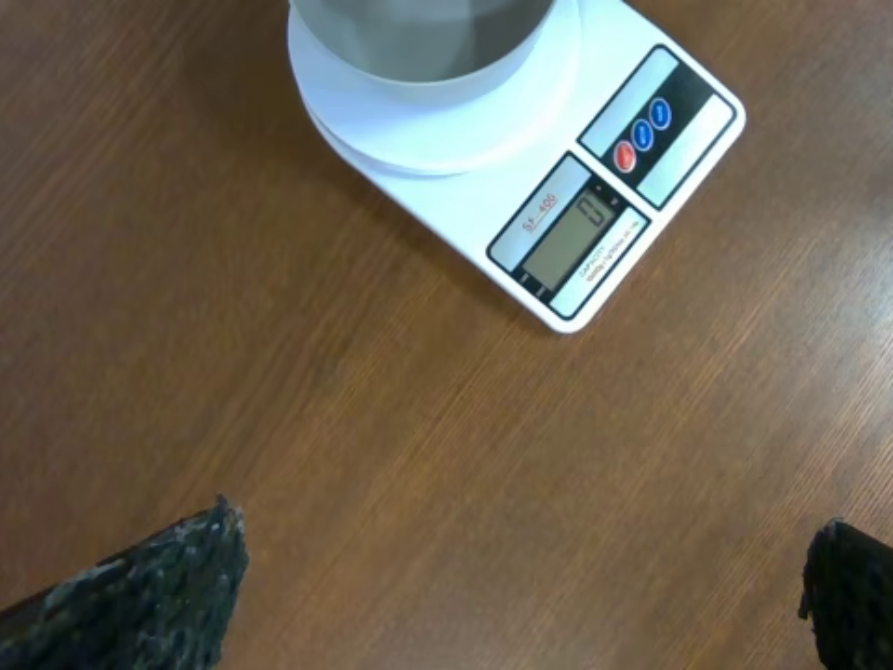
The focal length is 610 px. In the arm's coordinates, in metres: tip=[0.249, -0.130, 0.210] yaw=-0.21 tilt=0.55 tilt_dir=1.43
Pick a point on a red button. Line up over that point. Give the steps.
Red button: pixel (627, 157)
Where the gripper would land: (550, 441)
Gap right in the picture ≈ 0.039 m
Gap up in the picture ≈ 0.145 m
Picture right, in the arm's axes = (cos(yaw), sin(yaw)) = (cos(-0.21), sin(-0.21)) = (0.978, -0.208)
Picture up, in the arm's axes = (-sin(yaw), cos(yaw)) = (0.208, 0.978)
Move = gap right × picture right + gap up × picture up = 0.039 × (0.978, -0.208) + 0.145 × (0.208, 0.978) = (0.068, 0.134) m
Target = tip + move = (0.249, -0.130) + (0.068, 0.134) = (0.317, 0.004) m
Distance to move = √(0.068² + 0.134²) = 0.150 m
Lined up before the move (within 0.02 m)? 0.150 ≥ 0.02, so no
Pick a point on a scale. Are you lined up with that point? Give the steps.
Scale: pixel (547, 170)
Where the gripper would land: (550, 441)
Gap right in the picture ≈ -0.003 m
Gap up in the picture ≈ 0.136 m
Picture right, in the arm's axes = (cos(yaw), sin(yaw)) = (cos(-0.21), sin(-0.21)) = (0.978, -0.208)
Picture up, in the arm's axes = (-sin(yaw), cos(yaw)) = (0.208, 0.978)
Move = gap right × picture right + gap up × picture up = -0.003 × (0.978, -0.208) + 0.136 × (0.208, 0.978) = (0.025, 0.134) m
Target = tip + move = (0.249, -0.130) + (0.025, 0.134) = (0.274, 0.004) m
Distance to move = √(0.025² + 0.134²) = 0.136 m
Lined up (within 0.02 m)? 0.136 ≥ 0.02, so no
